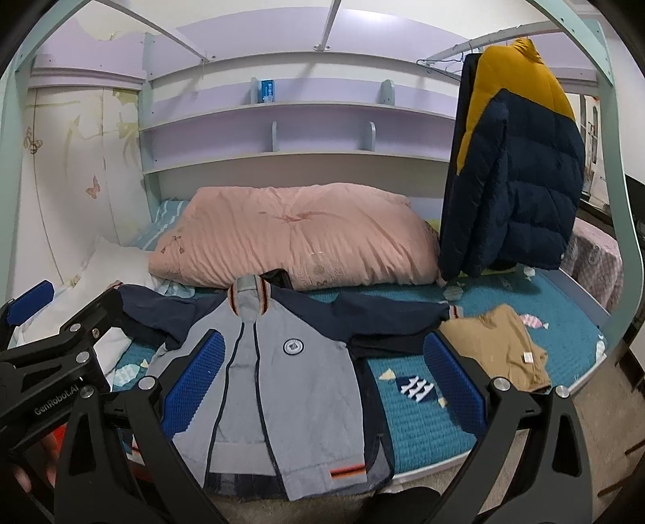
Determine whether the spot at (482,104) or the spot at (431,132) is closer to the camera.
The spot at (482,104).
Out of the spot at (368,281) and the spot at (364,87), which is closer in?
The spot at (368,281).
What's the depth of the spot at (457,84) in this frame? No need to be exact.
982 millimetres.
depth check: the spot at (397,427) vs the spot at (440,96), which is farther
The spot at (440,96).
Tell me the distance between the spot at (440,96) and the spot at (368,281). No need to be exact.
1117 millimetres.
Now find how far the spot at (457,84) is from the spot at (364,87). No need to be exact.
573 millimetres.
